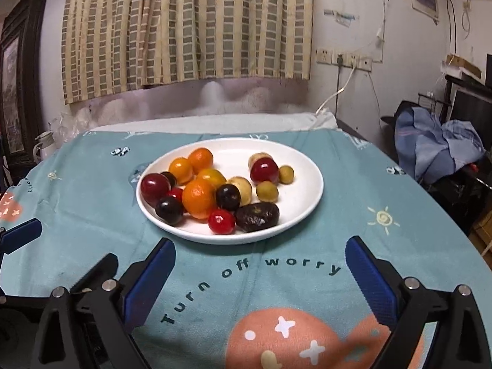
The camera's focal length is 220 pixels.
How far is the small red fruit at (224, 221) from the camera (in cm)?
22.8
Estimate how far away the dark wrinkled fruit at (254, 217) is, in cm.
23.0
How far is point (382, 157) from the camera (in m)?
0.416
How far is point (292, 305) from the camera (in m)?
0.156
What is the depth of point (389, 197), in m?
0.270
